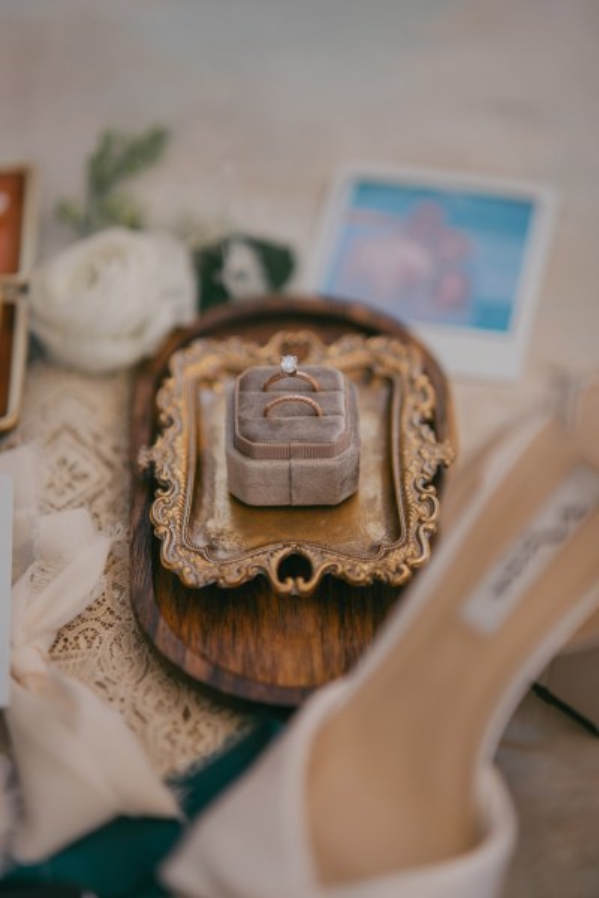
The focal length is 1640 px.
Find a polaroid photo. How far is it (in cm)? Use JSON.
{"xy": [439, 259], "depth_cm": 72.4}
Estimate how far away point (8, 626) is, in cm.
54.5
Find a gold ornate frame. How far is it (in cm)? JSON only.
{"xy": [316, 550], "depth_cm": 53.9}
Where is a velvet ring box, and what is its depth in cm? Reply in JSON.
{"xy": [292, 439], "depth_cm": 54.4}
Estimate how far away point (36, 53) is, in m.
0.83
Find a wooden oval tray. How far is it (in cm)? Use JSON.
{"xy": [270, 603], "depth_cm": 54.3}
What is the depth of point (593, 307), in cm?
69.5
